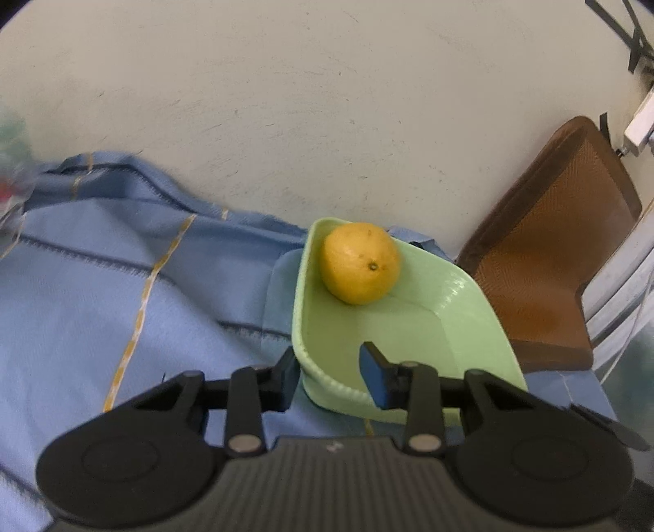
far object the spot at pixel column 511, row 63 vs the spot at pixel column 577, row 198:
the spot at pixel column 577, row 198
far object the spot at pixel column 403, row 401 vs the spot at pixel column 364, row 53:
the spot at pixel column 364, row 53
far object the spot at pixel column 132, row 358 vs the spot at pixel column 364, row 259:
the spot at pixel column 364, row 259
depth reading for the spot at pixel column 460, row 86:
20.8 centimeters
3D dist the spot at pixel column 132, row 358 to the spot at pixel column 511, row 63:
36.8 centimeters
